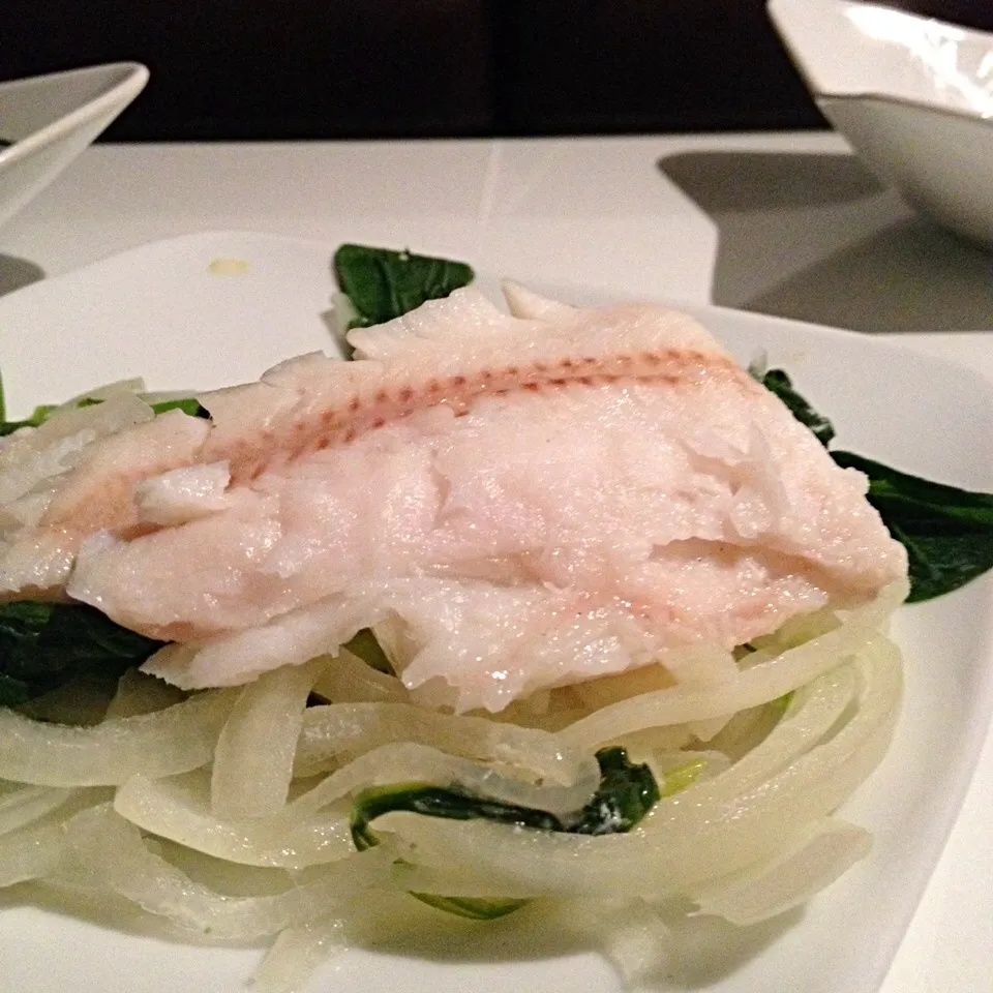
**Figure out whether the surface at [927, 499] or the translucent onion strip at [675, 820] is nearer the camera. Answer in JSON.**
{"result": "translucent onion strip at [675, 820]"}

**Distance of the green vegetable stem at [459, 804] relative to the translucent onion strip at [675, 820] in centimetres? No need to be exact. Answer in JSON.**
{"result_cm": 3}

**How far does the green vegetable stem at [459, 804] lie from the point of view of this shot in centimetres? No need to be exact. Answer in JSON.**
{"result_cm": 27}

**Could you estimate how far the surface at [745, 791] is from the camera in centimetres? No need to be exact. Answer in JSON.**
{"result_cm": 28}

**10cm: is the surface at [365, 589] farther than that from the camera? Answer in JSON.**
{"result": true}

**How distant is the surface at [365, 589] from the surface at [927, 499] in centimetres? No need to be exact. Answer in JSON.**
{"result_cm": 12}

**Estimate the real-world distance between the surface at [820, 570] and the surface at [745, 791]. (in centimetres) No need to be exact. Answer in JSON.**
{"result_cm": 4}

**what is distance of the surface at [820, 570] to the camera
(in centimetres) No need to be exact. Answer in JSON.**
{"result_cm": 29}

